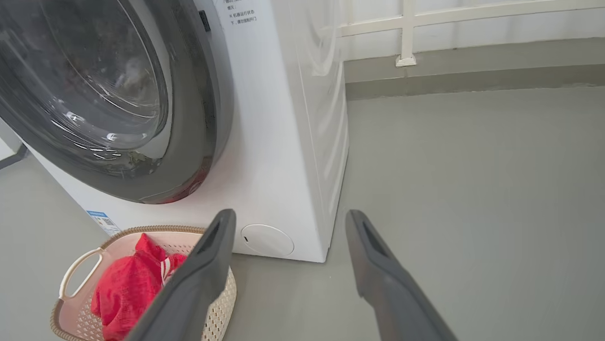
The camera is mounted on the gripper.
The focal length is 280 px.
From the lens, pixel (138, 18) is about 26 cm away.
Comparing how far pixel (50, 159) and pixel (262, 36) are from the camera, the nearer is pixel (262, 36).
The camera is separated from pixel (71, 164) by 44 cm.
